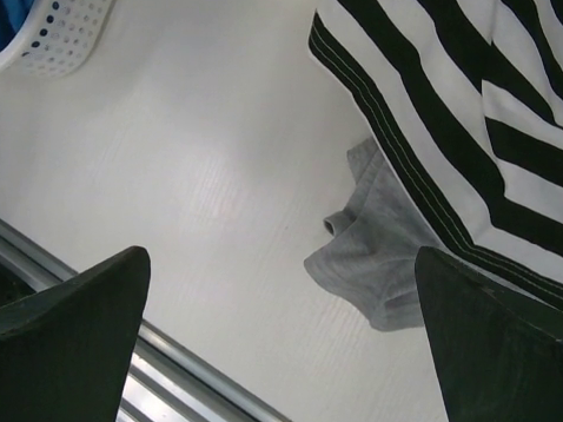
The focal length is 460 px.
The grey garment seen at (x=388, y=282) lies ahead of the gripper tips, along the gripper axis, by 71 mm.
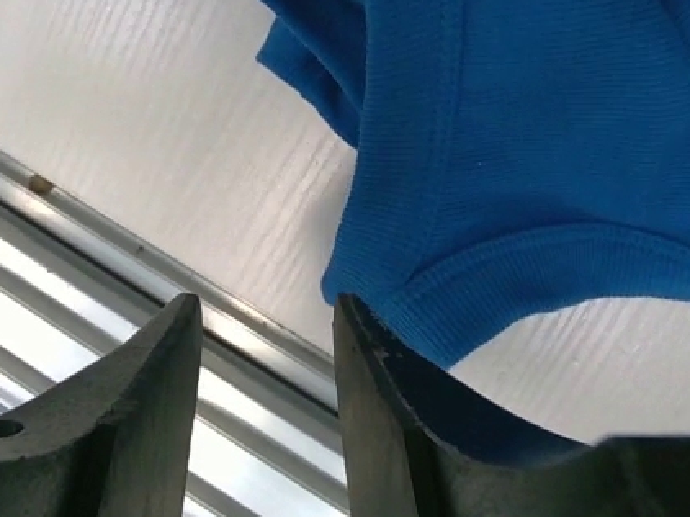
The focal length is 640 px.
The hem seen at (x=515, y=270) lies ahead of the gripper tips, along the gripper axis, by 25 mm.
